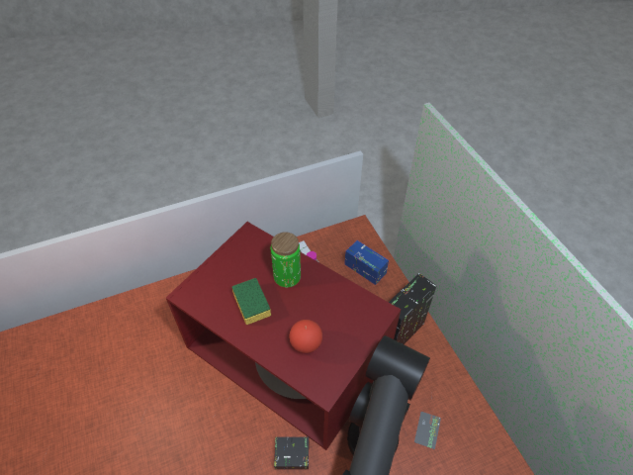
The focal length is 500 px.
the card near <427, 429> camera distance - 132 centimetres
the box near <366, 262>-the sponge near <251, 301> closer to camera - the sponge
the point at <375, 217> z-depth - 270 centimetres
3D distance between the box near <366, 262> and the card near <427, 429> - 52 centimetres
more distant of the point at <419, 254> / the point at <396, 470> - the point at <419, 254>
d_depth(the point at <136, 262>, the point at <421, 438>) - 32 centimetres
